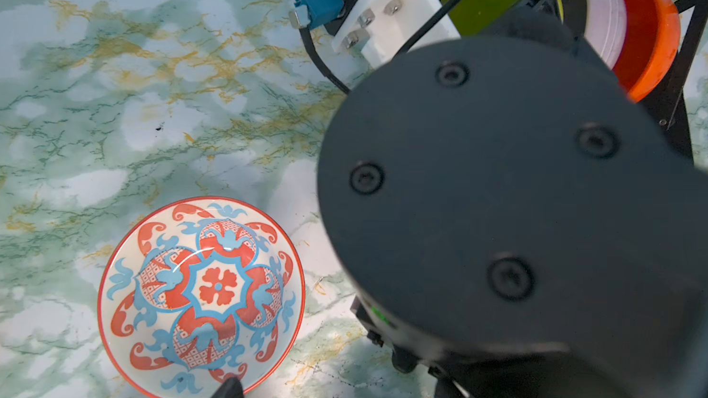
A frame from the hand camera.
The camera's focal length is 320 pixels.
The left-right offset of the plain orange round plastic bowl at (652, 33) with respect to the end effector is 24.1 centimeters to the right.
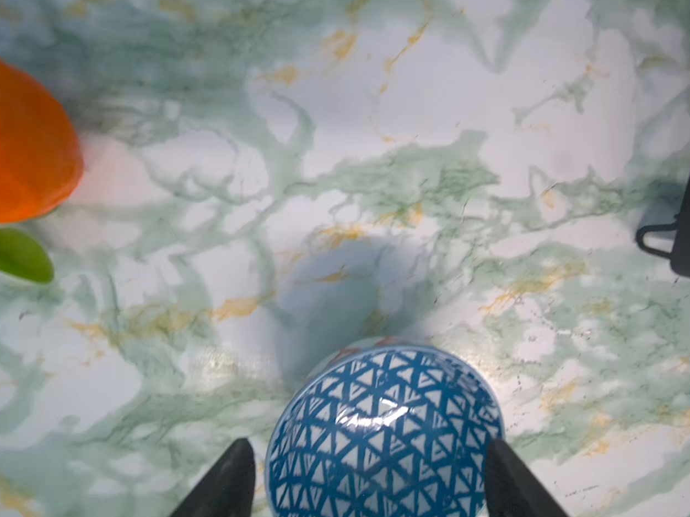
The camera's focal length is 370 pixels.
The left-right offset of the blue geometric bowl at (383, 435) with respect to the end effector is 1.4 centimeters to the right.
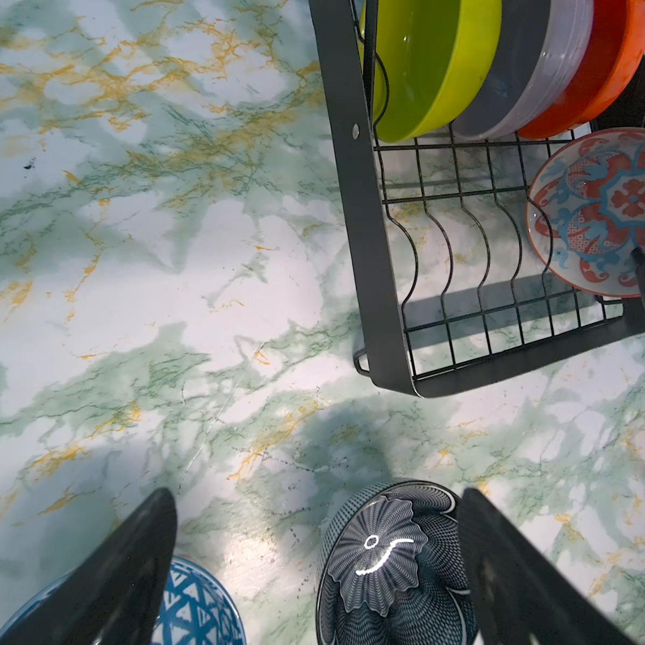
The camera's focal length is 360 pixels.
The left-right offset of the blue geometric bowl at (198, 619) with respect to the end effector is 5.5 centimeters to the left.
